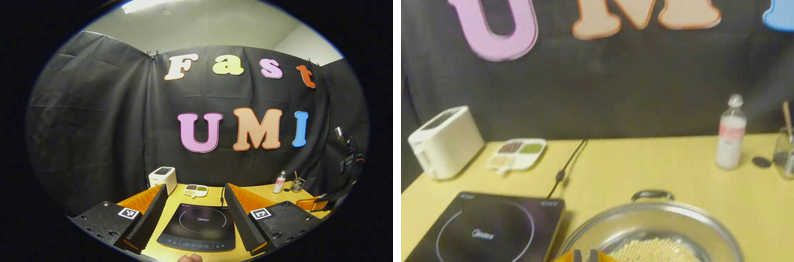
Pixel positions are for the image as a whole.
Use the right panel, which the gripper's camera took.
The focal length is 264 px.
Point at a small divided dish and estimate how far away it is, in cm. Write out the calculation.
Pixel: (518, 153)
Edge pixels: (490, 158), (545, 151)
Span in pixels = sqrt((545 - 490)^2 + (158 - 151)^2) = 55 px
Actual span: about 15.9 cm
Depth = focal length * actual span / span in pixels = 264 * 15.9 / 55 = 76.3 cm
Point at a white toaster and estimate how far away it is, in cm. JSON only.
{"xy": [446, 141], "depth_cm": 64.1}
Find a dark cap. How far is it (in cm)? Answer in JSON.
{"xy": [761, 162], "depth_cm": 55.9}
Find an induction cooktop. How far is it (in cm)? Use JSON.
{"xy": [478, 253], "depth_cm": 36.5}
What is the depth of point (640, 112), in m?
0.70
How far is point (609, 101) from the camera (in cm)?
70.2
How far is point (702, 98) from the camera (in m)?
0.64
